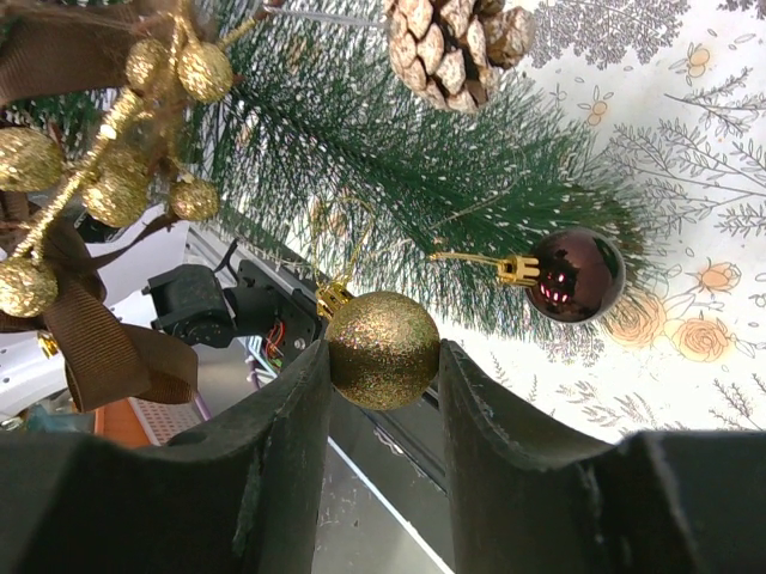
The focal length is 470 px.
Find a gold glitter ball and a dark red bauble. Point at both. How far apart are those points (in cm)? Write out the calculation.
Gold glitter ball: pixel (383, 349), depth ≈ 14.1 cm
Dark red bauble: pixel (575, 275), depth ≈ 17.2 cm
Gap across the image ≈ 7.4 cm
Depth gap = 17.2 − 14.1 = 3.1 cm
Distance = √(gap across the image² + depth gap²) = √(7.4² + 3.1²) = 8.0 cm
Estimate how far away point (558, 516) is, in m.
0.051
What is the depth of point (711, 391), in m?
0.278
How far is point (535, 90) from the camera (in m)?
0.357
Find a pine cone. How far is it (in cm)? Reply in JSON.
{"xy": [449, 42], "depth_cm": 12.3}
